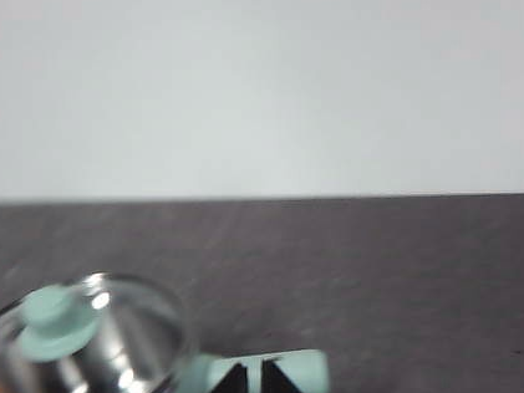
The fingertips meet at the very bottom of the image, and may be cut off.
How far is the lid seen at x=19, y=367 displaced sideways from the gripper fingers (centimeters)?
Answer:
16.2 centimeters to the left
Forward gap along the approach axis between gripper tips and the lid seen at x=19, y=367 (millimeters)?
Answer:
233 millimeters
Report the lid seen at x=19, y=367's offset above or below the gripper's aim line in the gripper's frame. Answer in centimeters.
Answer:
14.9 centimeters down
